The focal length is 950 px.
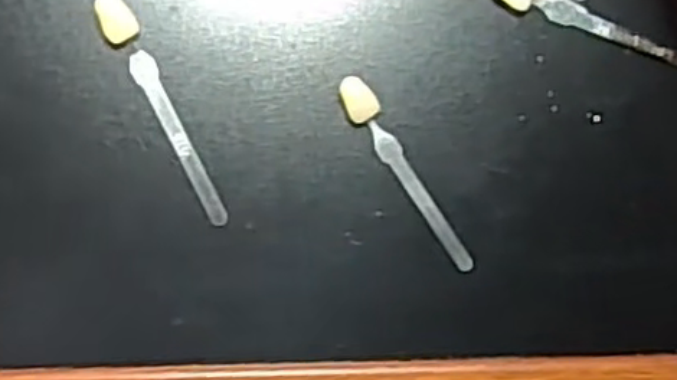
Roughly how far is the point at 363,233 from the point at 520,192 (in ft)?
0.14

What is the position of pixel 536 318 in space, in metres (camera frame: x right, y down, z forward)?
(0.052, 0.033, 0.248)

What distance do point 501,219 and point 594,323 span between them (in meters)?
0.04

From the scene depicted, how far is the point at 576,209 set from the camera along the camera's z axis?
0.24 meters

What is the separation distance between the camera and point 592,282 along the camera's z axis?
0.25m

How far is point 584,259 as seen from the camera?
247 millimetres

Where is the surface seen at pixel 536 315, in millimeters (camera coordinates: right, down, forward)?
(52, 33, 249)

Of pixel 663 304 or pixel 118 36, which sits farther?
pixel 663 304

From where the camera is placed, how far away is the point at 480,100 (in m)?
0.24

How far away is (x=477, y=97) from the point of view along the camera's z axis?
23.9 centimetres

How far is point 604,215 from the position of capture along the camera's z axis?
0.806 feet

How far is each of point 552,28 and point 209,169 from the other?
0.09 metres

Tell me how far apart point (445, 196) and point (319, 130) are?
0.120 feet

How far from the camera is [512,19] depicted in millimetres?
237

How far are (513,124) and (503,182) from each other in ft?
0.05

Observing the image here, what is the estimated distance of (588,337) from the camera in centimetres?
25.0

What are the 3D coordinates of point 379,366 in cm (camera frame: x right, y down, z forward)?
(1.0, 4.4, 24.0)

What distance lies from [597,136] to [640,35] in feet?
0.09

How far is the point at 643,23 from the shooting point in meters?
0.24
